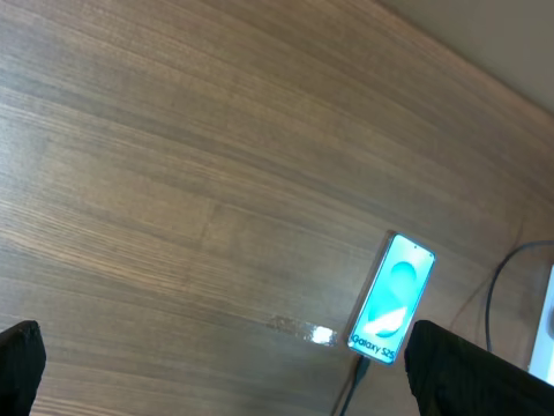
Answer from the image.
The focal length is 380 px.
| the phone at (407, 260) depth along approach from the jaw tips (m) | 0.303 |
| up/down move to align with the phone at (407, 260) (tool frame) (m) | down by 0.179 |
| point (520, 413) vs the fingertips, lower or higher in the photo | lower |
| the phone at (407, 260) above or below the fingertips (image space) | above |
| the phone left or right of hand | right |
